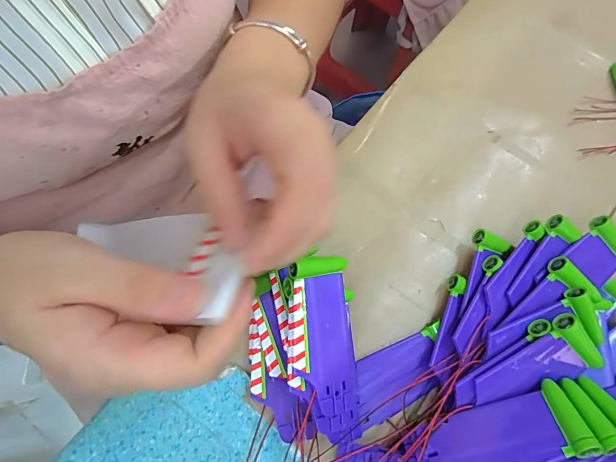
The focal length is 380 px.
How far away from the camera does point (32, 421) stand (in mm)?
569

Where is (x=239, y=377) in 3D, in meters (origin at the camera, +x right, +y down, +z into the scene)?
(-0.044, 0.094, 0.245)

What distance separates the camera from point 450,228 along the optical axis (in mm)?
288

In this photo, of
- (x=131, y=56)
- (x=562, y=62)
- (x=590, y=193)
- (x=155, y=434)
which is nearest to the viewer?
(x=131, y=56)

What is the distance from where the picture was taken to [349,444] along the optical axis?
22.8 cm

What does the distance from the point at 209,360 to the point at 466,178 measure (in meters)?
0.243

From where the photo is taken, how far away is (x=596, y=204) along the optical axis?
297 mm

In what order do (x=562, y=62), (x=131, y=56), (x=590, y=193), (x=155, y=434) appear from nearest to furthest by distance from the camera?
1. (x=131, y=56)
2. (x=155, y=434)
3. (x=590, y=193)
4. (x=562, y=62)

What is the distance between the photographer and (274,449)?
234 mm

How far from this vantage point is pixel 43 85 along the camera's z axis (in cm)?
18.9

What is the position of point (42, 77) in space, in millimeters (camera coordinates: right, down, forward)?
(-131, -76, 189)

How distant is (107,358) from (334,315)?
4.89 inches

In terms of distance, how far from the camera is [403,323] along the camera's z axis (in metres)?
0.266

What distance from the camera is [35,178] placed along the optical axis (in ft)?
0.714

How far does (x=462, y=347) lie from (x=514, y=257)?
70mm

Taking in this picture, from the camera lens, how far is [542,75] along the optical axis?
33.9cm

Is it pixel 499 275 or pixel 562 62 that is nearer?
pixel 499 275

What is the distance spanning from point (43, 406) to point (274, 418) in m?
0.550

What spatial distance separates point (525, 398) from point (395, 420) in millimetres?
76

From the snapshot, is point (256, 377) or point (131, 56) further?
point (256, 377)

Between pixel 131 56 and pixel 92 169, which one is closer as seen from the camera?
pixel 131 56

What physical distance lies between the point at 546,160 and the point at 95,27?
328mm

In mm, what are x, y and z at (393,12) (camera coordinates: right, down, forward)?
(186, -474, 827)
